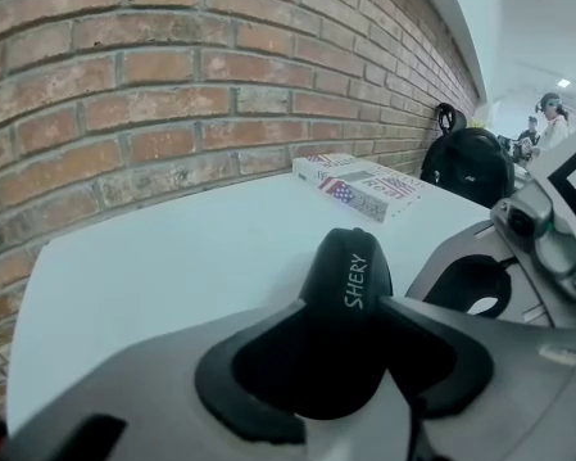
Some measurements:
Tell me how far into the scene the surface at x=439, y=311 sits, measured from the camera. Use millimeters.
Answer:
About 64 mm.
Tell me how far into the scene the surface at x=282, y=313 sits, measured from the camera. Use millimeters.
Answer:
About 87 mm.
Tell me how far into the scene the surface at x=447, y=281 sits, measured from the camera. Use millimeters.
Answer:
About 108 mm.
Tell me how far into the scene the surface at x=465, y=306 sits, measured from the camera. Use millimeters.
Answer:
About 97 mm.
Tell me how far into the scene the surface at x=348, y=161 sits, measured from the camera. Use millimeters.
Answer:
About 427 mm.
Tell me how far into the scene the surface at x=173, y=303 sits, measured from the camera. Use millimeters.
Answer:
About 179 mm.
